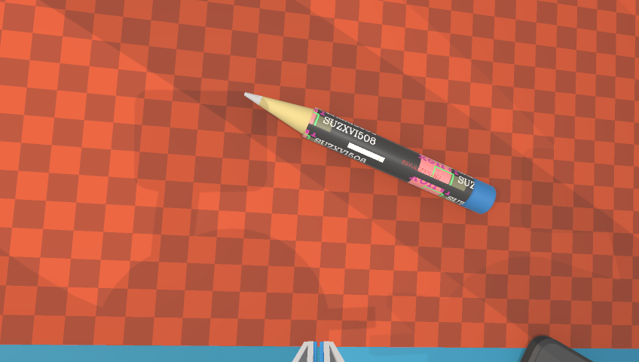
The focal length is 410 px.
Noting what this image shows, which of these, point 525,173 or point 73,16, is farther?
point 525,173

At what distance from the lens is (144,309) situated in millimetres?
184

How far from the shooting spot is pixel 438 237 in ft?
0.679

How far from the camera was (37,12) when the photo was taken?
0.183 metres

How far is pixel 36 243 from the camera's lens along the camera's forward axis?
0.584 feet

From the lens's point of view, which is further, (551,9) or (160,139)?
(551,9)

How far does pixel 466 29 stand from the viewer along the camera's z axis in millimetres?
215

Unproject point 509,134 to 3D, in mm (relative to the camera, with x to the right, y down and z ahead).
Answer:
(101, -25, 216)

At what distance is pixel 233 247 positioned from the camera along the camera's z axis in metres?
0.191

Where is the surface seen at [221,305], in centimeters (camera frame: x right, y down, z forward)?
(-4.6, 5.8, 18.9)

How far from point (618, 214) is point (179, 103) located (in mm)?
238

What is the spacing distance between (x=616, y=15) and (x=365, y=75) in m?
0.152

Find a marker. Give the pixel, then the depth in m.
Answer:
(382,154), 0.189 m

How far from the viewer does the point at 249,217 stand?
19.3 cm

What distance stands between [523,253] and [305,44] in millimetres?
156

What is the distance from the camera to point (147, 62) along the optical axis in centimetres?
18.9

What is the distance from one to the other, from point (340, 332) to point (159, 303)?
0.085 m
